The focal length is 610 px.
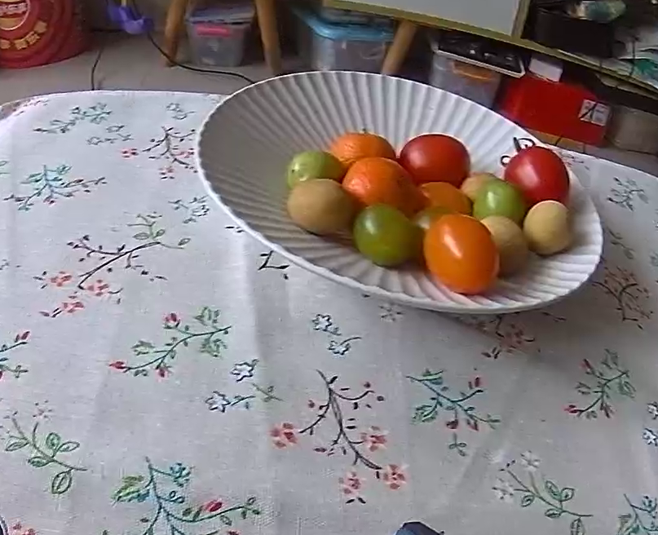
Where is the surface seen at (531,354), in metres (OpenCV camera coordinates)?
(0.097, 0.037, 0.276)

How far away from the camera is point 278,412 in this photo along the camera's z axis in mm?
230

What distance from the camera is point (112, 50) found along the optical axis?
124.0 centimetres

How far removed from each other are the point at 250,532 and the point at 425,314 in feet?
0.437

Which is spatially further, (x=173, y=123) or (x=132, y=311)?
(x=173, y=123)

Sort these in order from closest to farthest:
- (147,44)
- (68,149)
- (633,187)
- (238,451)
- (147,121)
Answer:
(238,451)
(68,149)
(147,121)
(633,187)
(147,44)

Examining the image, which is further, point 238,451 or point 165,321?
point 165,321

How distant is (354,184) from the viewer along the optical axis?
28.3cm

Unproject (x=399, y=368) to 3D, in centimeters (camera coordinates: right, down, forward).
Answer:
(3.1, 4.2, 25.8)

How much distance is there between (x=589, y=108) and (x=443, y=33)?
346mm

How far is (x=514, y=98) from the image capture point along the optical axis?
1.224m

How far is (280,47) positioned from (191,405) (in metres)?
1.127

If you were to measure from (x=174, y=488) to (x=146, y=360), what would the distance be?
6.1 cm

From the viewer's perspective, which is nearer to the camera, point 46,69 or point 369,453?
point 369,453

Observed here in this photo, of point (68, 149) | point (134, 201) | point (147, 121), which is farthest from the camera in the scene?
point (147, 121)

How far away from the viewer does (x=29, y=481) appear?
186 millimetres

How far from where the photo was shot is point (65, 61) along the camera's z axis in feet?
3.889

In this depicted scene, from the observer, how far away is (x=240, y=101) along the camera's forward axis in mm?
329

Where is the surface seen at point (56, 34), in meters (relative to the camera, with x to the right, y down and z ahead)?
(-0.549, -0.528, 1.153)

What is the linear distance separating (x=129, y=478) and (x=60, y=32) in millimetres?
1234

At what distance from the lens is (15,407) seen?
0.688 feet

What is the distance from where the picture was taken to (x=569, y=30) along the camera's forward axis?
3.579ft

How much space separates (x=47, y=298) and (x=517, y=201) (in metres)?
0.225
